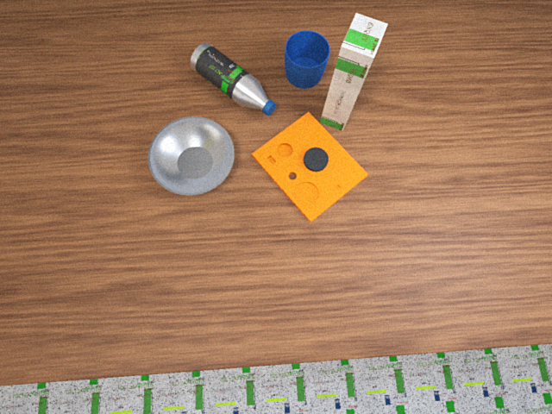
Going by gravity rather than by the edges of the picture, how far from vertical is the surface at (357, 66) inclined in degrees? 0 deg.
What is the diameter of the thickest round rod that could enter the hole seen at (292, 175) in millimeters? 17 mm.
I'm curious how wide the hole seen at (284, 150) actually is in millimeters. 33 mm.
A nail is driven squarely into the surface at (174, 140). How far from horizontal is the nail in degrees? 54 deg.
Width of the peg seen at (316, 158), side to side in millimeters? 50 mm.
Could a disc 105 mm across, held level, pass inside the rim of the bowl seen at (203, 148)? Yes.
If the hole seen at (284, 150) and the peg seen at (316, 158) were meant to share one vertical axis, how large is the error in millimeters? 66 mm.
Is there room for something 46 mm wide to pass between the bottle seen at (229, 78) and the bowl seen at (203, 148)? Yes.
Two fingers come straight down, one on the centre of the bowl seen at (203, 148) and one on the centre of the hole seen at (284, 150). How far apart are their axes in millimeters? 185 mm.
